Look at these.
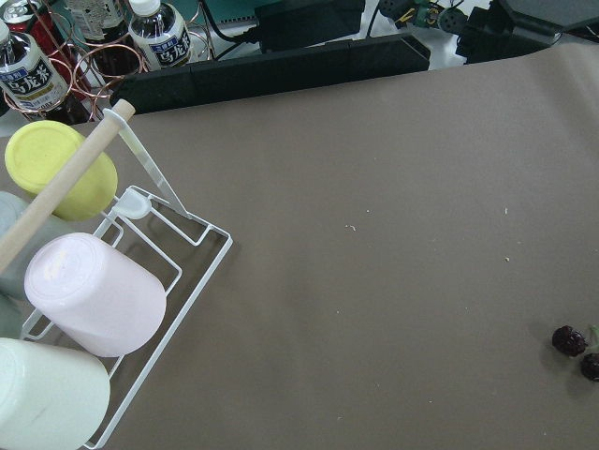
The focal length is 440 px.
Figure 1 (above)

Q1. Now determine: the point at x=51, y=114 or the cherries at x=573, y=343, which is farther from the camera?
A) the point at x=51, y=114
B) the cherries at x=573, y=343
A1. A)

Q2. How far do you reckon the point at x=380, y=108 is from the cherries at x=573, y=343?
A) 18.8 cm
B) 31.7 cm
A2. B)

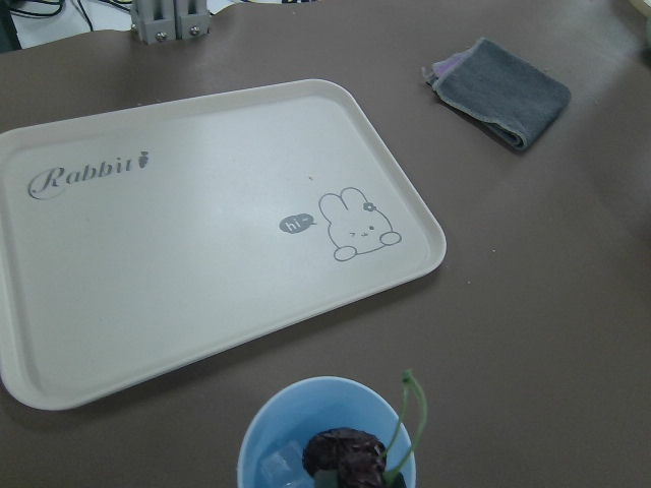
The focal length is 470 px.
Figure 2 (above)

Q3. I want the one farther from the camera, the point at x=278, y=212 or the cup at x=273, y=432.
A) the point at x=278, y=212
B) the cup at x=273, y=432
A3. A)

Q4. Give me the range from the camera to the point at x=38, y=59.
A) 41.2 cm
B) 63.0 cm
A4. A)

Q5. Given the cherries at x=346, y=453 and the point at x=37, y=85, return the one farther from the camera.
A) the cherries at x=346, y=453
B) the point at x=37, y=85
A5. B)

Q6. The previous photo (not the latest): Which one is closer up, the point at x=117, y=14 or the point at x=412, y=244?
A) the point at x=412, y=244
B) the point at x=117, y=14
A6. A)

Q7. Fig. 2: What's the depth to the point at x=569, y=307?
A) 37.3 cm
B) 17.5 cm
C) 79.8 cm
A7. A)

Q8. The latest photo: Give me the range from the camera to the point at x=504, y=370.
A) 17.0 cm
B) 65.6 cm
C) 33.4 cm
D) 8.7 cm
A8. C)

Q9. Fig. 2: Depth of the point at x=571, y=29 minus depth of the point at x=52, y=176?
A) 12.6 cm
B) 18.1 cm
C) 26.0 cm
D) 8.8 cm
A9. C)

